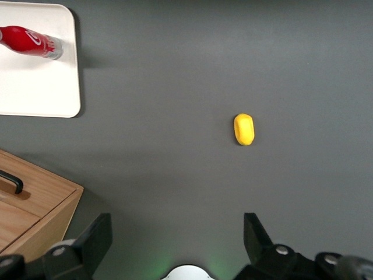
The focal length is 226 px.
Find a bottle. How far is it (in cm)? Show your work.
Pixel: (32, 42)
Opposite edges: (26, 54), (34, 31)
Apparent span = √((34 − 26)² + (54 − 31)²) = 24 px
True span ≈ 5.1 cm
Depth = focal length × true span / apparent span = 226 × 5.1 / 24 = 48.0 cm
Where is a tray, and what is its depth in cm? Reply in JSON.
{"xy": [35, 94], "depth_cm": 57.8}
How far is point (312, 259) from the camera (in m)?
0.69
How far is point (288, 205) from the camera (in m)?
0.65
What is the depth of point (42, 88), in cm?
57.4
